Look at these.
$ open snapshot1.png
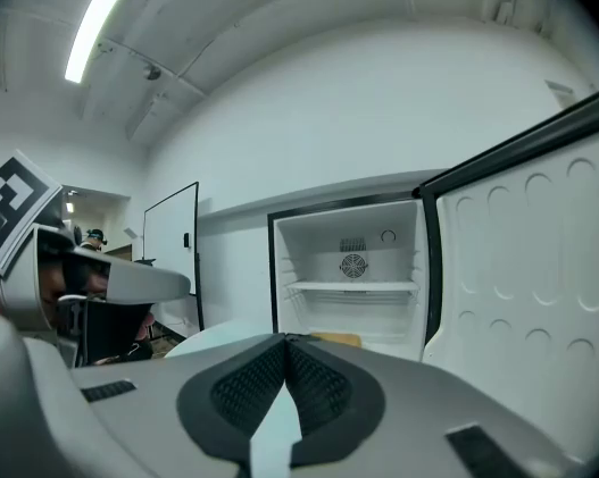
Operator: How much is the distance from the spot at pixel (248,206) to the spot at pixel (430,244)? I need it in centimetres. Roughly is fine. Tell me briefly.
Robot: About 114 centimeters, straight-line.
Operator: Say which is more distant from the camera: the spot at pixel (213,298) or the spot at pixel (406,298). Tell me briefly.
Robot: The spot at pixel (213,298), I'd say.
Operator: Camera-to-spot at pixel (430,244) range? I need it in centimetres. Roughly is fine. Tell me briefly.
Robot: The spot at pixel (430,244) sits about 29 centimeters away.
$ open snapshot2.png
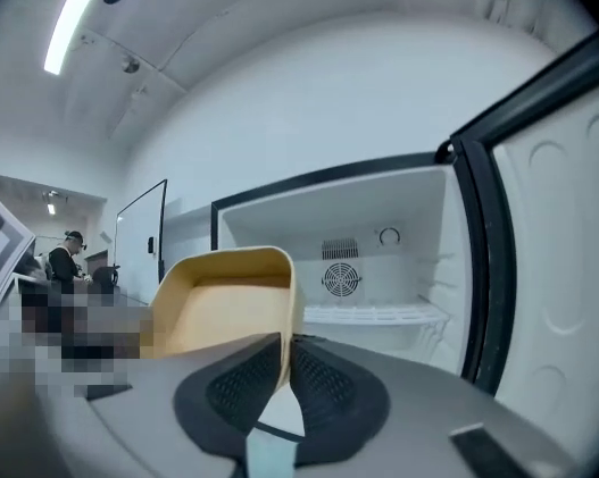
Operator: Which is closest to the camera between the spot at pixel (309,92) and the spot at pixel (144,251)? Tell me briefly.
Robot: The spot at pixel (309,92).
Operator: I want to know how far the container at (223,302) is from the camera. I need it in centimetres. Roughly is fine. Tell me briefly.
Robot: Close to 15 centimeters.
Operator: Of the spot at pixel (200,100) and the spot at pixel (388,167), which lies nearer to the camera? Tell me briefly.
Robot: It's the spot at pixel (388,167).
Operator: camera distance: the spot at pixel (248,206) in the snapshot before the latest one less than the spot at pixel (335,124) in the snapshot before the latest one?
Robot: no
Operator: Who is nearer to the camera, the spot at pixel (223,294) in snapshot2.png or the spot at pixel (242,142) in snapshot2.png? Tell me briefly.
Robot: the spot at pixel (223,294) in snapshot2.png
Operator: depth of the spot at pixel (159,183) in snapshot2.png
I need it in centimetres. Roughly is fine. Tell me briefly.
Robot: Depth: 101 centimeters.
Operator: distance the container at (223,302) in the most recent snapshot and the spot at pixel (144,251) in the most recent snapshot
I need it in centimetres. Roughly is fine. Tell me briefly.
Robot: ~136 centimeters
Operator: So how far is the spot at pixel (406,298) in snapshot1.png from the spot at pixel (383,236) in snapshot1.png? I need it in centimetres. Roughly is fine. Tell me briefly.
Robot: About 22 centimeters.
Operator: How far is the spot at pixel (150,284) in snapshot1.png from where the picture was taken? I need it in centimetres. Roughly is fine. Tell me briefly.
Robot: It's about 10 centimeters away.
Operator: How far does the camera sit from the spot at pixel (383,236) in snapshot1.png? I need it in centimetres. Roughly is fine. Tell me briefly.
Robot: About 55 centimeters from the camera.
